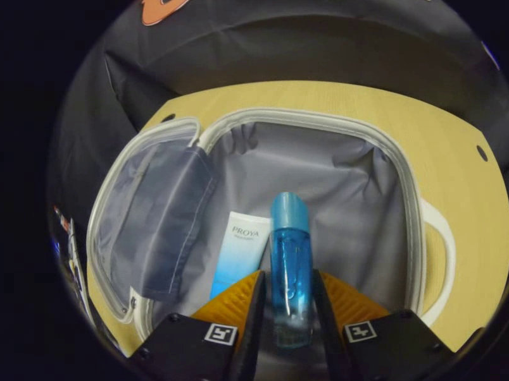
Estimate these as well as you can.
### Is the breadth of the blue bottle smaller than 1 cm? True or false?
false

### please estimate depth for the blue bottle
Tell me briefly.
Measured from the camera, the blue bottle is 14.2 cm away.

